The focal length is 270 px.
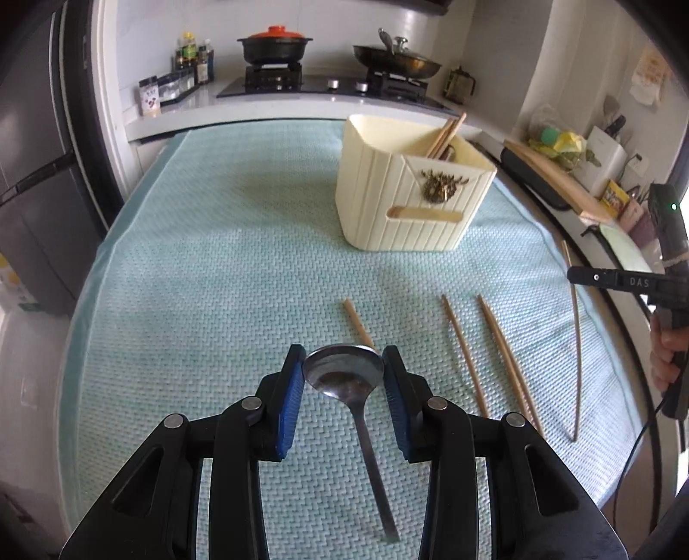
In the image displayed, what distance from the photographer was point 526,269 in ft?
1.15

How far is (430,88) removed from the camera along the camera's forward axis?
990 millimetres

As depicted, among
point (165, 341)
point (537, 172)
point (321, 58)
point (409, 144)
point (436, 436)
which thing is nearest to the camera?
point (436, 436)

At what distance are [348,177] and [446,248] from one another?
15.7 cm

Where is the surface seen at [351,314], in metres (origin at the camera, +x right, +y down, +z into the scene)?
(0.009, 0.028, 0.255)

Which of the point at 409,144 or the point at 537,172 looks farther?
the point at 537,172

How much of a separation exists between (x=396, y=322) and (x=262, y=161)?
367 millimetres

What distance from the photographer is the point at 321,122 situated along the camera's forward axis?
0.57 m

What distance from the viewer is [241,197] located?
35.4 cm

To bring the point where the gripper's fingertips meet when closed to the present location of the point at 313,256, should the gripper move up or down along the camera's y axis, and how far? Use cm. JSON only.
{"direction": "up", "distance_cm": 6.7}

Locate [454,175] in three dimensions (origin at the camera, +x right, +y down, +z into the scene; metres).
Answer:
(0.113, -0.112, 0.238)

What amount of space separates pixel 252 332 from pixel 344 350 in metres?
0.15

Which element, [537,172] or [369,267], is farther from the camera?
[537,172]

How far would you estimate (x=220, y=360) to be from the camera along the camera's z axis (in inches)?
8.31

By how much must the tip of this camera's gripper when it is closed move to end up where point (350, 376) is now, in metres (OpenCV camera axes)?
(0.004, 0.004, -0.021)

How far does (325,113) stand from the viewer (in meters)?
0.57

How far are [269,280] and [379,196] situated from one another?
141 millimetres

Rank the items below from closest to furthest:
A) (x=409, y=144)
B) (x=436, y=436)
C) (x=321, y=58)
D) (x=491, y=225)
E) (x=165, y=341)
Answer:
(x=436, y=436) → (x=165, y=341) → (x=409, y=144) → (x=491, y=225) → (x=321, y=58)

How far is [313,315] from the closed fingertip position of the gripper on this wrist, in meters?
0.12

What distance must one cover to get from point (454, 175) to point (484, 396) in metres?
0.22

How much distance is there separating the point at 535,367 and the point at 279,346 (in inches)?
11.23

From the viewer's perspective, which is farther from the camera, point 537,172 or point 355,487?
point 537,172

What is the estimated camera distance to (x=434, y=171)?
23.2 centimetres

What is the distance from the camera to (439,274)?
31.1cm

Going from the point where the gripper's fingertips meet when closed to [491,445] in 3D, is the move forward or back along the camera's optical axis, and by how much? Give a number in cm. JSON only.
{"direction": "back", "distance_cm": 7.1}

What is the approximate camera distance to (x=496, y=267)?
1.093 ft

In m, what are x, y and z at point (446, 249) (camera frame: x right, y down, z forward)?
(0.138, -0.047, 0.332)
